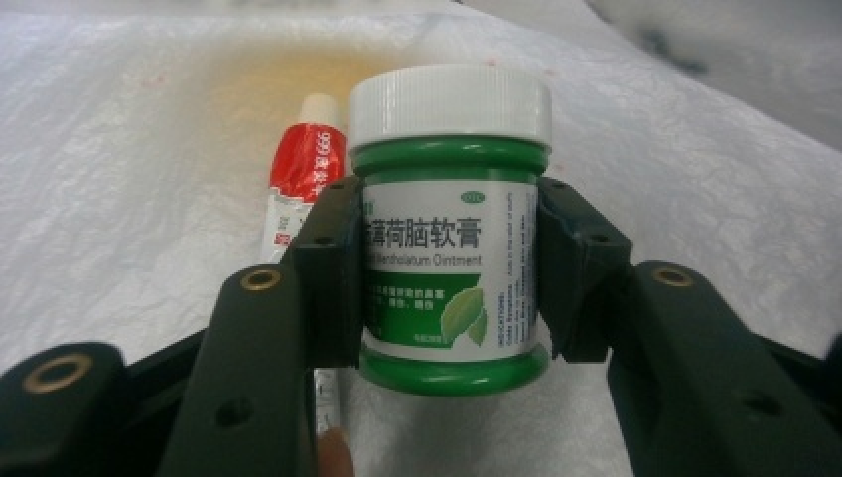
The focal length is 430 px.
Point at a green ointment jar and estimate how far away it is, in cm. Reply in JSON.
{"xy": [447, 124], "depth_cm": 8.0}
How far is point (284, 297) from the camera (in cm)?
7.0
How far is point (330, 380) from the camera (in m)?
0.105
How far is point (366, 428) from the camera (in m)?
0.105
